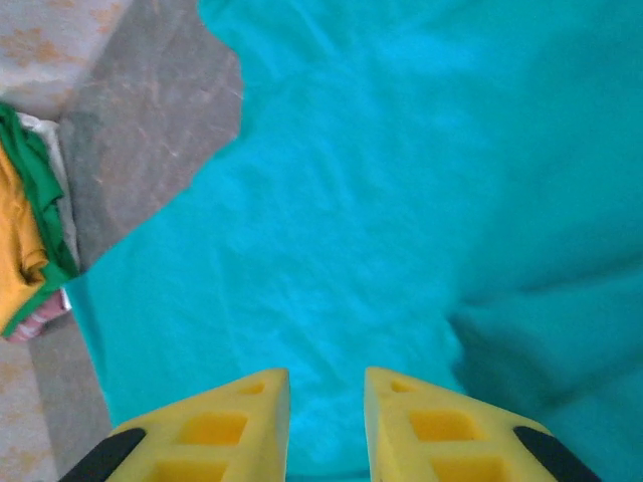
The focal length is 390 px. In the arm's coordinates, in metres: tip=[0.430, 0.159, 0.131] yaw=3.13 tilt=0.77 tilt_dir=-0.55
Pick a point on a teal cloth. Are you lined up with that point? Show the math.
Teal cloth: pixel (420, 208)
Where the gripper would land if lowered vertically: (480, 298)
Error right in the picture ≈ -0.029 m
Error up in the picture ≈ 0.041 m
Picture right, in the arm's axes = (cos(yaw), sin(yaw)) = (cos(3.13), sin(3.13)) = (-1.000, 0.012)
Picture up, in the arm's axes = (-sin(yaw), cos(yaw)) = (-0.012, -1.000)
Move = error right × picture right + error up × picture up = -0.029 × (-1.000, 0.012) + 0.041 × (-0.012, -1.000) = (0.029, -0.041) m
Goal = tip + move = (0.430, 0.159) + (0.029, -0.041) = (0.459, 0.118) m
Length of the move = √(0.029² + (-0.041)²) = 0.050 m
Lined up (within 0.02 m)? 0.050 ≥ 0.02, so no
